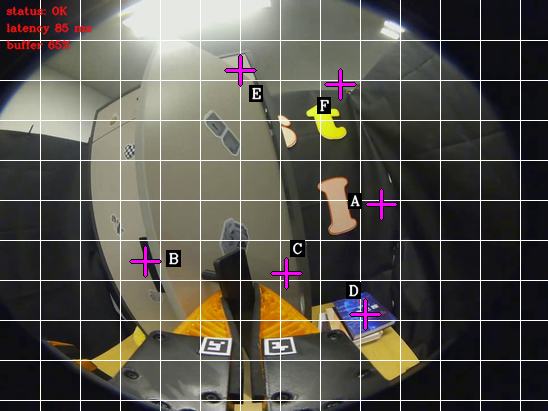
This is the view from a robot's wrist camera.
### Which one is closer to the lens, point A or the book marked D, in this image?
the book marked D

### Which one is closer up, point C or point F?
point C

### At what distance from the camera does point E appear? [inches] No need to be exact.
12in

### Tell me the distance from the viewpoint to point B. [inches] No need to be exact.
12in

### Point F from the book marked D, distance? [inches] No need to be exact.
57in

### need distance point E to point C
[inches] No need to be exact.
19in

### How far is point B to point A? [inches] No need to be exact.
40in

